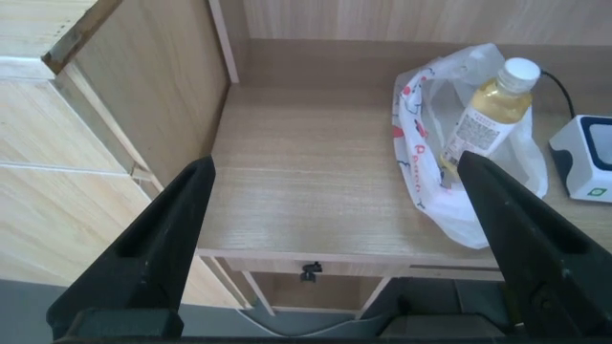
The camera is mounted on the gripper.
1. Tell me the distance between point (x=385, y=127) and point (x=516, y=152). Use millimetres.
Approximately 188 millimetres.
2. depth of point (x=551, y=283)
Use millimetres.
Approximately 80 millimetres.
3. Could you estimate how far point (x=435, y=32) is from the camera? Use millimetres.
Approximately 630 millimetres.
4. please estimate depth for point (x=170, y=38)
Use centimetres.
Approximately 38.5 centimetres.
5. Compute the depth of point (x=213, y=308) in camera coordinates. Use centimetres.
Approximately 103.8 centimetres.
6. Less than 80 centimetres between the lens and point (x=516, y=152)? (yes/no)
Yes.
